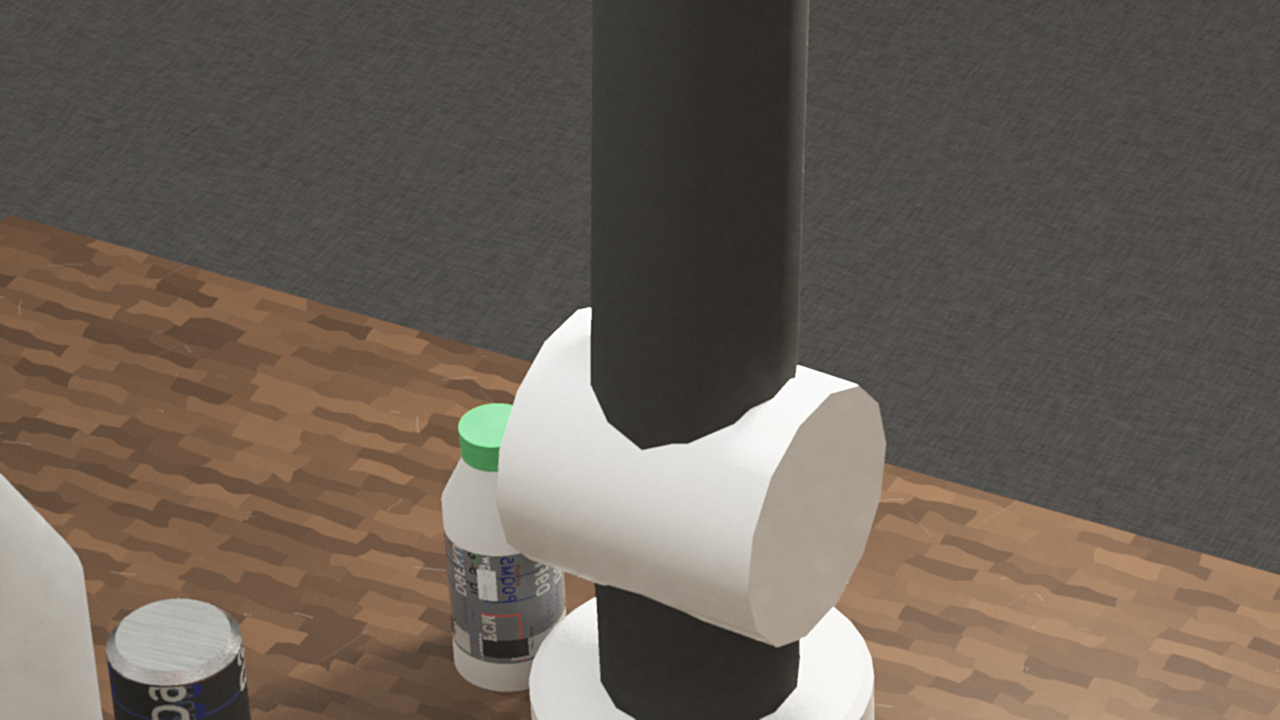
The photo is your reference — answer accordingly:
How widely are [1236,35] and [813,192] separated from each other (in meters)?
0.40

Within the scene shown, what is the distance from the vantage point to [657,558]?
2.05 metres

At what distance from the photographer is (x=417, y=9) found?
13.797ft

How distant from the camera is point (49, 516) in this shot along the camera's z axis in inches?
91.31

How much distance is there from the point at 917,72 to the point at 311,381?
5.770ft

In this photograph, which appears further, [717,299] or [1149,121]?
[1149,121]

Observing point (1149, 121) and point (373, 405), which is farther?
point (1149, 121)

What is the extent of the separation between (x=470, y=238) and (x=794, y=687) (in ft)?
5.96

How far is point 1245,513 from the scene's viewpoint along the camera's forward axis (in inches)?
142.51

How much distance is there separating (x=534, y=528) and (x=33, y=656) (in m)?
0.28

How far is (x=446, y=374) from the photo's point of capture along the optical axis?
2395mm

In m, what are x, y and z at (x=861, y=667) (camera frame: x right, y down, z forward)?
(0.092, 0.127, 2.154)

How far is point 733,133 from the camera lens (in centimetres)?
197.4

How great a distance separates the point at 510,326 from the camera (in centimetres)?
383.9

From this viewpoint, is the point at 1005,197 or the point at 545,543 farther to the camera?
the point at 1005,197

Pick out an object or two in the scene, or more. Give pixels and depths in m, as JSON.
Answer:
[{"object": "bottle", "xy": [491, 571], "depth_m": 2.169}]

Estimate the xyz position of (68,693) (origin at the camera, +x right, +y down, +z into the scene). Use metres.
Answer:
(-0.208, 0.121, 1.897)

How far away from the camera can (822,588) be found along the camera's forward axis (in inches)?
82.47
